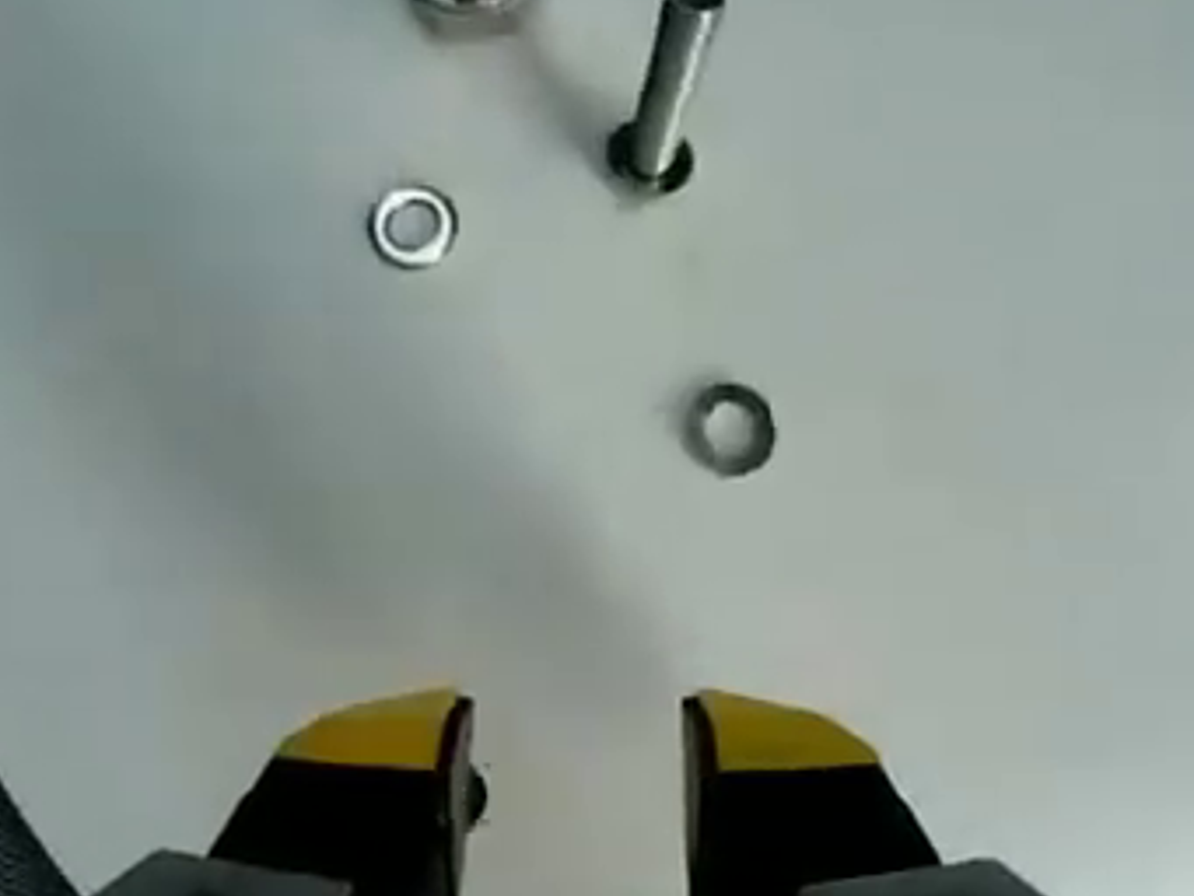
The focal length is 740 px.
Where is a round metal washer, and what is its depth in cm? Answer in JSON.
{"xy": [744, 456], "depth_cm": 14.6}
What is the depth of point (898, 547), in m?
0.14
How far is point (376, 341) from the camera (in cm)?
14.8
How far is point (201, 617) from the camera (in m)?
0.13
